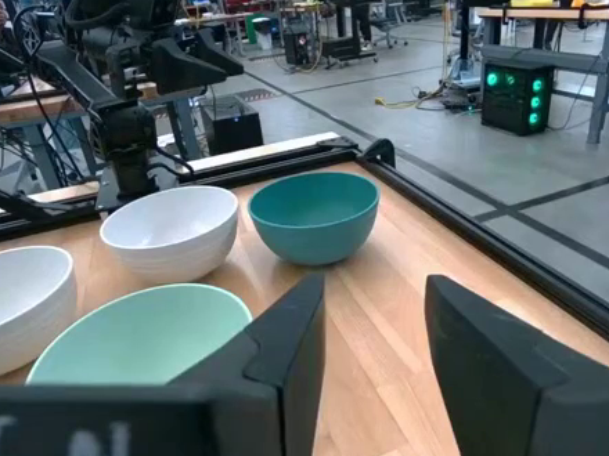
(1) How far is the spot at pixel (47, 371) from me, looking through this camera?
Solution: 31.9 cm.
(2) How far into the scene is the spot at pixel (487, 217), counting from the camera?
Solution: 243.2 cm.
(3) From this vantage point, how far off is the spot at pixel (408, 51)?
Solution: 598.9 cm.
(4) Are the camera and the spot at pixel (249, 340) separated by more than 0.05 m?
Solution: Yep.
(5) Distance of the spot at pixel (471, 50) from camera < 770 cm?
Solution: Yep.
